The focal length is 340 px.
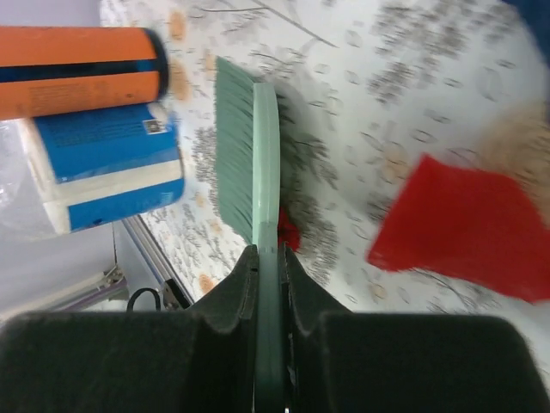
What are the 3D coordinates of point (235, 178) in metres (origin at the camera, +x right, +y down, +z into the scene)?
(-0.028, -0.022, 0.231)

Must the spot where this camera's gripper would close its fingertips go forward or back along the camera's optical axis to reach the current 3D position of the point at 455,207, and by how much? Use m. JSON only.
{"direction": "back", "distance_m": 0.024}

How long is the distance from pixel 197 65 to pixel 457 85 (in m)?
0.176

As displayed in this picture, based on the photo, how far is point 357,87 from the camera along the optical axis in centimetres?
14.5

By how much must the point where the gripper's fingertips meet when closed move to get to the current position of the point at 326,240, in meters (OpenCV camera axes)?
(0.030, -0.002, 0.041)

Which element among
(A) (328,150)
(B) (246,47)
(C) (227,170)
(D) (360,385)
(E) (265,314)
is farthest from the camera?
(C) (227,170)

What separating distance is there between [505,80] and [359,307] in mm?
129

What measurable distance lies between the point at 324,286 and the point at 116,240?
52.8 centimetres

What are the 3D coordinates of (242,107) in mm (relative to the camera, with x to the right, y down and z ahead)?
(-19, -61, 201)

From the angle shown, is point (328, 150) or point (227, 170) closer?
point (328, 150)

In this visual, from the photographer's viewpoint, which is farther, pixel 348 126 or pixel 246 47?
pixel 246 47

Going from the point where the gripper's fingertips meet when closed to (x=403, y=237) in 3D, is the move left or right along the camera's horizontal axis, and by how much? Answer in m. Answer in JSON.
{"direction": "right", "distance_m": 0.055}

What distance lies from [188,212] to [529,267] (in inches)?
10.68

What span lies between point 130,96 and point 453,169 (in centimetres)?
23.6

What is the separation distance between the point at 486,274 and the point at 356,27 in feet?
0.359

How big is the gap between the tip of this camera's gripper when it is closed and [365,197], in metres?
0.052

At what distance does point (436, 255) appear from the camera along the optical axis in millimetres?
136

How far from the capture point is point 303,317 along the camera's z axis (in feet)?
0.240

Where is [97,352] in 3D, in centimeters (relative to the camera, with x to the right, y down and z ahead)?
(-1.7, 1.3, 3.1)

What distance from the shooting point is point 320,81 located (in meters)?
0.158

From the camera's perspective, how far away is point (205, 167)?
0.883 ft

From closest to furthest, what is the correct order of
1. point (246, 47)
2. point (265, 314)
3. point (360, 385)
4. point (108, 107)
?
point (360, 385) < point (265, 314) < point (246, 47) < point (108, 107)

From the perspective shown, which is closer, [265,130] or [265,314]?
[265,314]

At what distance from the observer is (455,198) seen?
0.124 m

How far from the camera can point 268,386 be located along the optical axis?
0.084 m

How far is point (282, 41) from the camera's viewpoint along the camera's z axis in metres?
0.168

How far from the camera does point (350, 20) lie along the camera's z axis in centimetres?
13.8
